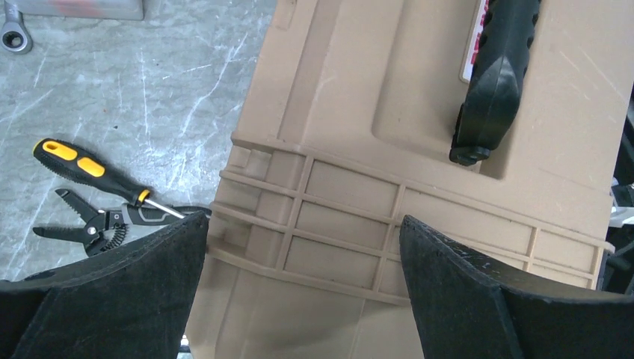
Q1. Along the gripper's pointing direction, how far is the fingertip plane from the handle, in centimetres? Number only.
A1. 5.0

Q2. Where does the yellow-black screwdriver sit laterally compared with the fingertips, in centimetres? Number only. Positive means right.
A2. -20.5

Q3. Forward distance along the approach axis, fingertips to the yellow-black screwdriver, in centimetres? Number only.
A3. 11.4

Q4. Please report the left/right offset of the handle from the gripper. [centimetres] Number only. Positive means right.
A4. 8.7

